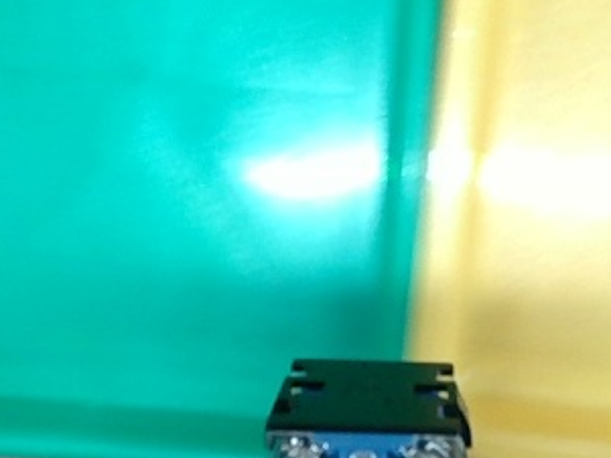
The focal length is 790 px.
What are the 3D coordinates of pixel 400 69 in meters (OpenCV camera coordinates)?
(0.042, -0.069, 0.340)

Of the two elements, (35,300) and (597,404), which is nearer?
(597,404)

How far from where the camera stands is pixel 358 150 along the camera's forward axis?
352mm

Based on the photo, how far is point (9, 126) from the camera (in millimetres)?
376

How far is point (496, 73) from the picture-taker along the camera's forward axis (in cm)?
34.2

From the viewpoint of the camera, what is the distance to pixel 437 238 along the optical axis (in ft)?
1.053

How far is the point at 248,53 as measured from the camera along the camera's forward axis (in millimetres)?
360

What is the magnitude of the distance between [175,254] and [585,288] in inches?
7.26

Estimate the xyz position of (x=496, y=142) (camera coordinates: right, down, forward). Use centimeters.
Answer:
(8.5, -3.9, 34.3)

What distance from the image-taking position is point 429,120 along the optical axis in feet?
1.068

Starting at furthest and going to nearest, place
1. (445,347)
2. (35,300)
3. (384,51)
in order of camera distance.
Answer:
(35,300) → (384,51) → (445,347)

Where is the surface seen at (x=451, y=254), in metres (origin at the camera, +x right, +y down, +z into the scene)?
(0.061, 0.011, 0.321)

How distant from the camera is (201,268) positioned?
0.363 meters

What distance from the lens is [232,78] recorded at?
1.184ft

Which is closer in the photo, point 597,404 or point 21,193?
point 597,404

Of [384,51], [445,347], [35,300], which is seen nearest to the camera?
[445,347]

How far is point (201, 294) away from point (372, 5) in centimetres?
15.1

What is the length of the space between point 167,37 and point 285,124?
66 millimetres

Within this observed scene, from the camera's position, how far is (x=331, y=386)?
0.515ft

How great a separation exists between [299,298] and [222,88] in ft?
0.331

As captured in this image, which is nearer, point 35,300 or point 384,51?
point 384,51

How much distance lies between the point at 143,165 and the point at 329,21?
0.106m

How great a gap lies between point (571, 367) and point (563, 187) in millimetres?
81
